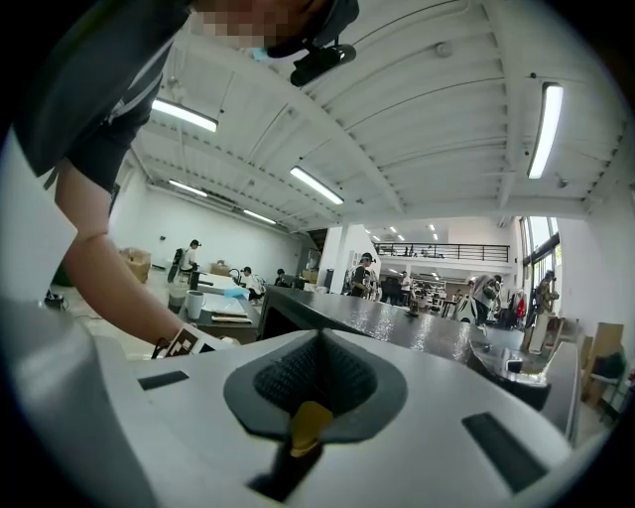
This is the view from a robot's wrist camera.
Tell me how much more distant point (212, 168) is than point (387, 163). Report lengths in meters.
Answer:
0.51
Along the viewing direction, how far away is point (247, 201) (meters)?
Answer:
3.76
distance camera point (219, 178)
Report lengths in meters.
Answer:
2.78
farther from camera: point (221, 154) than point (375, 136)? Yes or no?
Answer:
yes
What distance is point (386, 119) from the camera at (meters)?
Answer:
1.29
